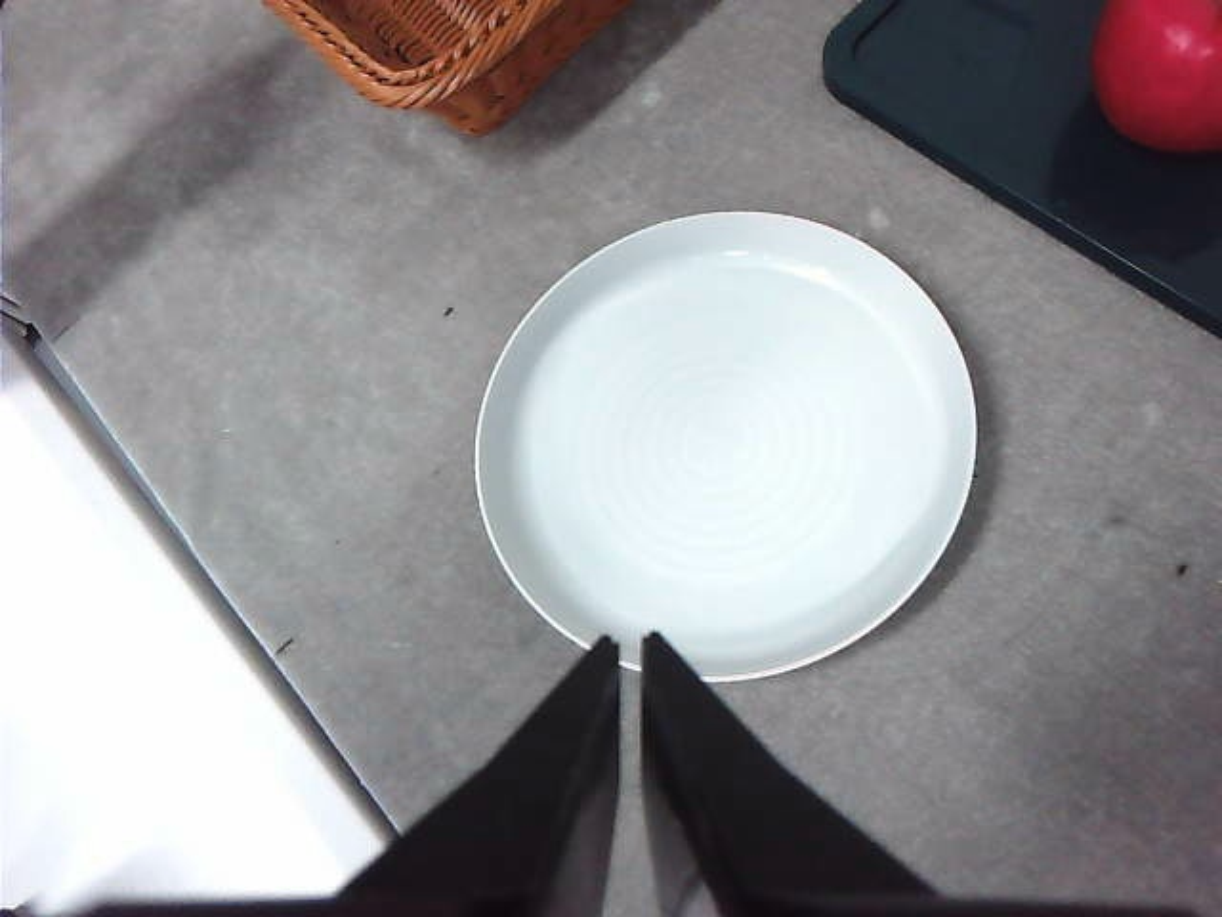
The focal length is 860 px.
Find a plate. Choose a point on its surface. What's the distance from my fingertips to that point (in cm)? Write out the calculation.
Where the fingertips would meet: pixel (633, 662), depth ≈ 12.3 cm
Plate: pixel (728, 428), depth ≈ 33.3 cm
Ahead = object depth − fingertip depth = 33.3 − 12.3 = 21.0 cm
Right of the fingertips ≈ 3.9 cm
Down from the fingertips ≈ -4.0 cm
Straight-line distance = √(ahead² + right² + down²) = √(21.0² + 3.9² + (-4.0)²) = 21.7 cm
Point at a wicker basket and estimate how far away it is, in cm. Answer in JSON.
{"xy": [455, 58], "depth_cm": 34.8}
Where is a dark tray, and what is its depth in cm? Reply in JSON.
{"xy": [978, 81], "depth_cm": 35.7}
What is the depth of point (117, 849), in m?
0.34
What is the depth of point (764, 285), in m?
0.35
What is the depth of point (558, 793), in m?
0.08
